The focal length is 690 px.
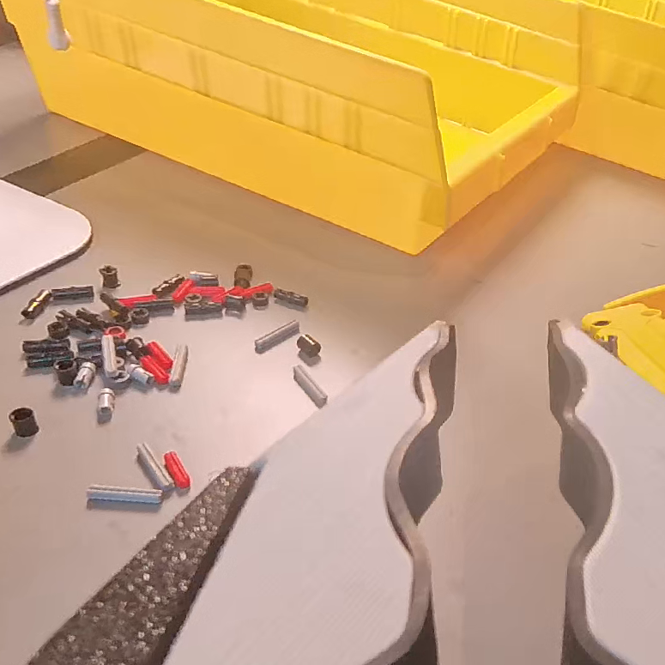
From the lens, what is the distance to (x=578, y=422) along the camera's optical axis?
0.318 feet

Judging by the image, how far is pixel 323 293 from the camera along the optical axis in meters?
0.365

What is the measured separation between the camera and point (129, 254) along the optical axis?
0.387m

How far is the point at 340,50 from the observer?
0.342 metres

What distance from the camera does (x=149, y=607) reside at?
0.263 feet

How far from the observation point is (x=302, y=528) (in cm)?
8.7

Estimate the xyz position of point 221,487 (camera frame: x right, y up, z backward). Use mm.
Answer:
(-13, -21, -97)

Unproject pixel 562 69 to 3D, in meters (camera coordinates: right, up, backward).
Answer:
(0.163, 0.182, -0.478)

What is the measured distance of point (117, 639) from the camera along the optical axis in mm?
77

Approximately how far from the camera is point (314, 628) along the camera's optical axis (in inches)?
2.88

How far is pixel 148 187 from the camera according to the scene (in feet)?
1.455
